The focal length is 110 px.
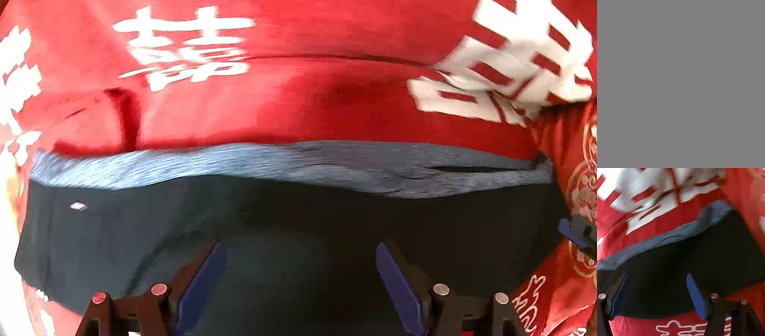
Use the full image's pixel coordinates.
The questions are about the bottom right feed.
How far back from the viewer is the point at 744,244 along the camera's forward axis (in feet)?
0.515

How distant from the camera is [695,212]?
0.711 feet

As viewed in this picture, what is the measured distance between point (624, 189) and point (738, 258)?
25.9cm

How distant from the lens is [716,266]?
171mm

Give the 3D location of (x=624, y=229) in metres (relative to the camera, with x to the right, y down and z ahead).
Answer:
(-0.174, -0.071, 0.305)

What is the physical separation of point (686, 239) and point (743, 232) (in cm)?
10.7

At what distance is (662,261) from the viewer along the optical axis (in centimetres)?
21.2

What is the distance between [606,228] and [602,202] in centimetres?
11.5

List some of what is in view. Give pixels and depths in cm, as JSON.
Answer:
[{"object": "waistband", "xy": [660, 237], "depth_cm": 22.7}]

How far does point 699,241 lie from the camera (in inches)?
7.71

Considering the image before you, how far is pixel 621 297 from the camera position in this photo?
83 millimetres

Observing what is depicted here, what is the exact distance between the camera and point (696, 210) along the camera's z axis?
0.715 ft

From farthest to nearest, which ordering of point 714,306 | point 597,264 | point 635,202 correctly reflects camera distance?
point 597,264 > point 635,202 > point 714,306

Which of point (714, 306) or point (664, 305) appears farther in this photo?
point (664, 305)

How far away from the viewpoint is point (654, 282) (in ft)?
0.682

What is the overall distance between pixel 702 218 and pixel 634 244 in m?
0.176

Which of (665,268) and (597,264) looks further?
(597,264)

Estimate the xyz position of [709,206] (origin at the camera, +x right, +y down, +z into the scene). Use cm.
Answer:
(6.0, -9.0, 20.2)
